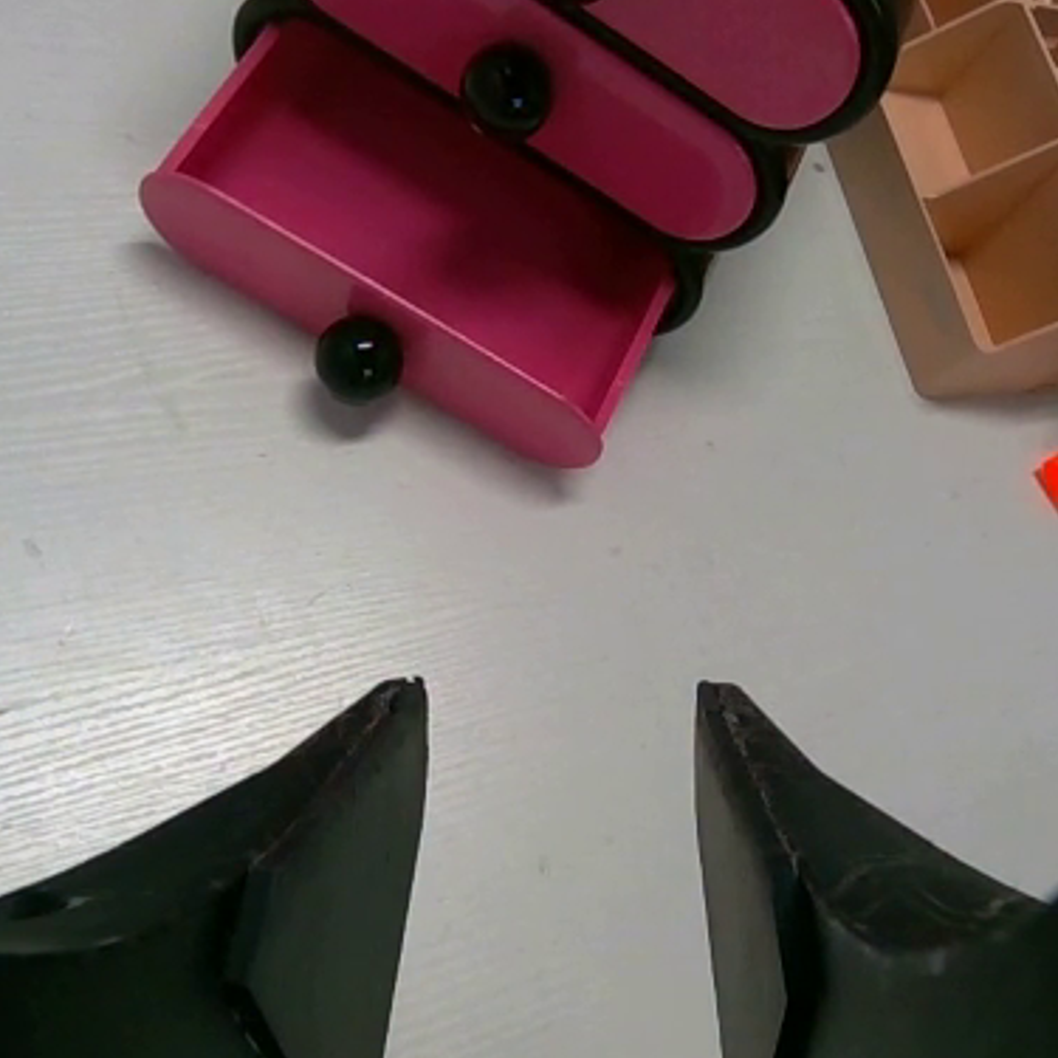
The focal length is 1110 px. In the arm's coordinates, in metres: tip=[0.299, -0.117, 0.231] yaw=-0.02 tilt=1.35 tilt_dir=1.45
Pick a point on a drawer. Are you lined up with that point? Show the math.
Drawer: at (540, 83)
Spot straight below the gripper: (280, 921)
Offset right in the picture ≈ 0.032 m
Offset up in the picture ≈ 0.249 m
Picture right, in the arm's axes = (cos(yaw), sin(yaw)) = (cos(-0.02), sin(-0.02)) = (1.000, -0.020)
Picture up, in the arm's axes = (-sin(yaw), cos(yaw)) = (0.020, 1.000)
Move = offset right × picture right + offset up × picture up = 0.032 × (1.000, -0.020) + 0.249 × (0.020, 1.000) = (0.037, 0.248) m
Goal = tip + move = (0.299, -0.117) + (0.037, 0.248) = (0.336, 0.131) m
Distance to move = √(0.037² + 0.248²) = 0.251 m
Lined up (within 0.02 m)? 0.251 ≥ 0.02, so no
